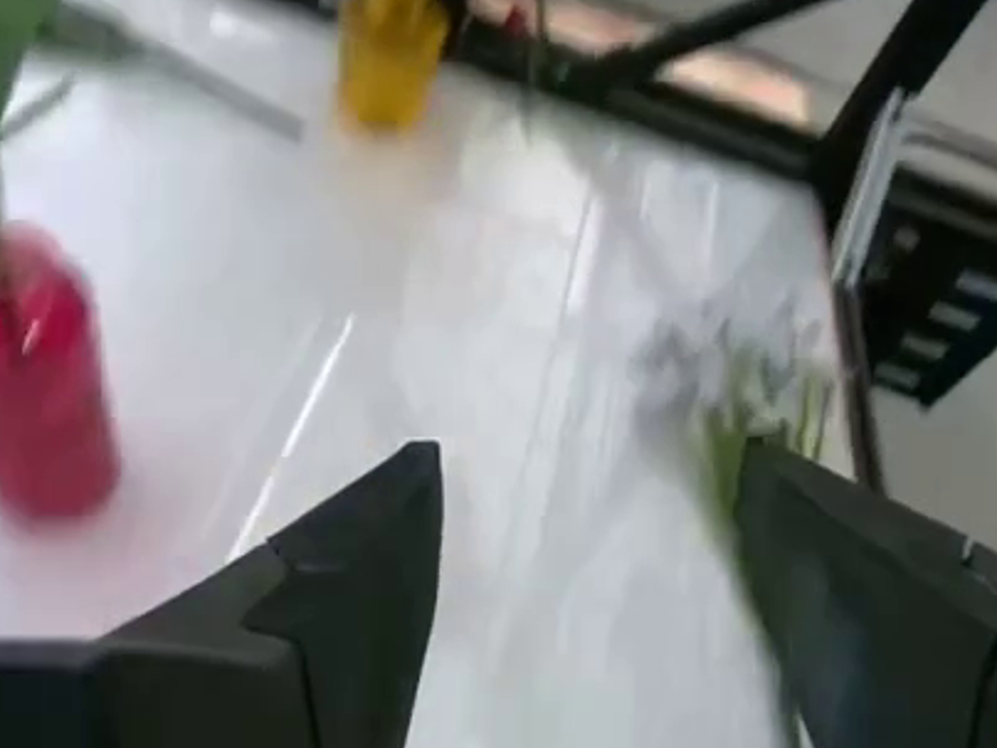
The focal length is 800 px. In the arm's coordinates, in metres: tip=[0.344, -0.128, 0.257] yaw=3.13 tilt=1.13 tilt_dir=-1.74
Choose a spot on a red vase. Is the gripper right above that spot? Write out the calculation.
Red vase: pixel (25, 378)
Going straight down, the gripper lands: below the image
Error right in the image ≈ -0.137 m
Error up in the image ≈ 0.115 m
Image right, in the arm's axes = (cos(yaw), sin(yaw)) = (cos(3.13), sin(3.13)) = (-1.000, 0.012)
Image up, in the arm's axes = (-sin(yaw), cos(yaw)) = (-0.012, -1.000)
Move = error right × image right + error up × image up = -0.137 × (-1.000, 0.012) + 0.115 × (-0.012, -1.000) = (0.136, -0.117) m
Goal = tip + move = (0.344, -0.128) + (0.136, -0.117) = (0.480, -0.245) m
Distance to move = √(0.136² + (-0.117)²) = 0.179 m
Lined up (within 0.02 m)? 0.179 ≥ 0.02, so no
